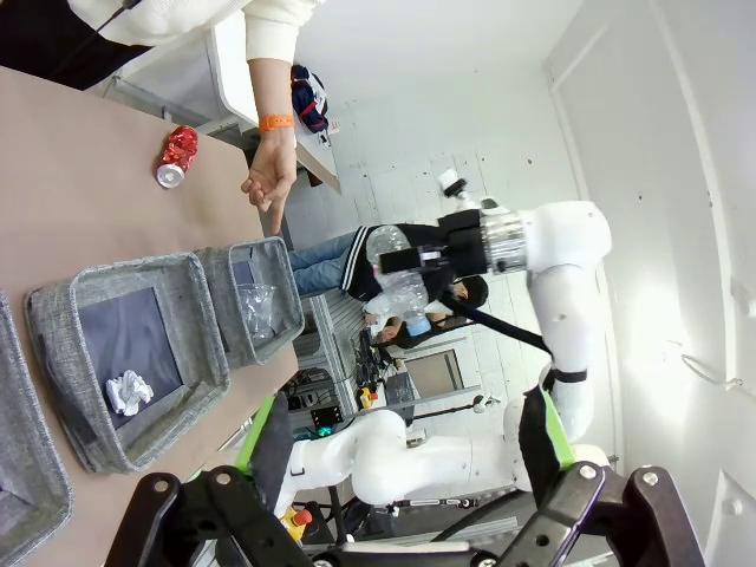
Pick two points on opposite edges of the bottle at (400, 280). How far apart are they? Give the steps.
True size ≈ 5.2 cm
Edges: (382, 288), (417, 273)
Size in the image = √((417 - 382)² + (288 - 273)²) = 38 px
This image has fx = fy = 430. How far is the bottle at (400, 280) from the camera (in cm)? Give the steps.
Distance = focal length · true size / size in the image = 430 · 5.2 / 38 = 58.8 cm
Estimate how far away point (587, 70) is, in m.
2.525
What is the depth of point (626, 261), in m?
2.839
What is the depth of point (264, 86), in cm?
62.5
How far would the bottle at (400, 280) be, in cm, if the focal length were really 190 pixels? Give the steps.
Distance = focal length · true size / size in the image = 190 · 5.2 / 38 = 26.0 cm
